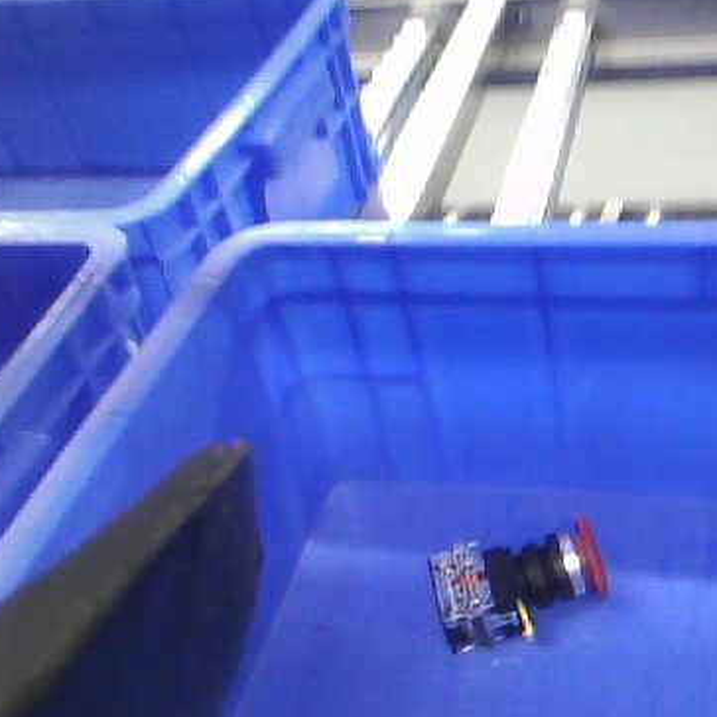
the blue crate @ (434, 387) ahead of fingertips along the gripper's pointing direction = 315 millimetres
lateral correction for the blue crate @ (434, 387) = Left
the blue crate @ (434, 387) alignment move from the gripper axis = Left by 37 millimetres, down by 161 millimetres
